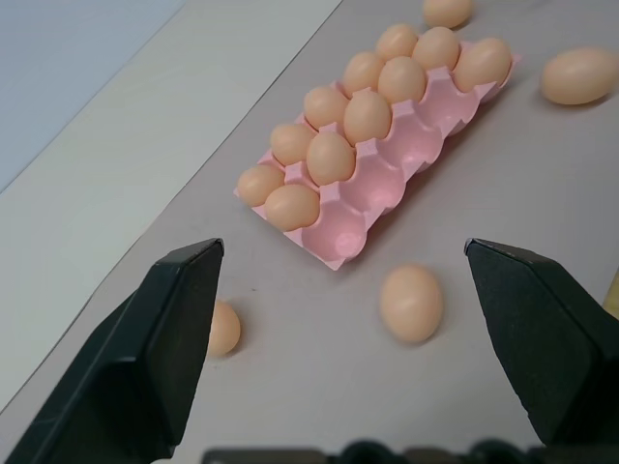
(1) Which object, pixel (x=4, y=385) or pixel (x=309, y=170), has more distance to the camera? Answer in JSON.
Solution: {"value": "pixel (x=4, y=385)"}
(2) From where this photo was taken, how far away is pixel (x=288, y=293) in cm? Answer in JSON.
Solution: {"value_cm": 29.3}
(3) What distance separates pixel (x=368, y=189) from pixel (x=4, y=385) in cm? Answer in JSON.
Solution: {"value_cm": 39.9}
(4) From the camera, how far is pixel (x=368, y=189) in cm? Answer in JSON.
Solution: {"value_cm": 29.5}
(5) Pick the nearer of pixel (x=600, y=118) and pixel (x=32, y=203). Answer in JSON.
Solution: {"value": "pixel (x=600, y=118)"}
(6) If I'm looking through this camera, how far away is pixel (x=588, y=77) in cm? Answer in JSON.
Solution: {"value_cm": 25.2}
